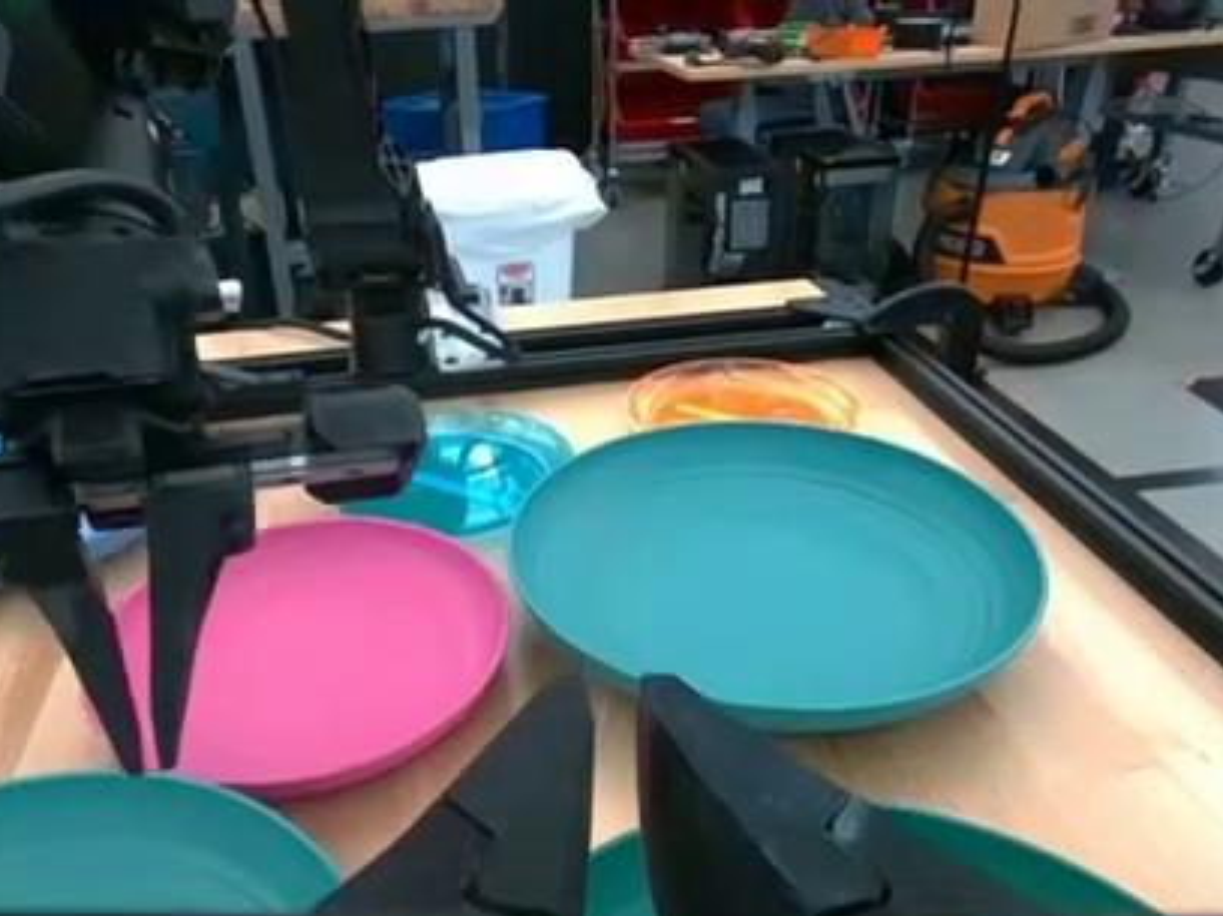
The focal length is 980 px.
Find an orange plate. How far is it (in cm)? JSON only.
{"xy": [698, 391], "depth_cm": 66.6}
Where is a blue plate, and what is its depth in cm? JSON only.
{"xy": [770, 560], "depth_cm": 50.8}
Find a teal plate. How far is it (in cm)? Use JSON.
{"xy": [91, 842], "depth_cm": 35.6}
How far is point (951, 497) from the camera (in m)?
0.50
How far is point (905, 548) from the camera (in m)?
0.50
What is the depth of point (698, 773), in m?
0.08
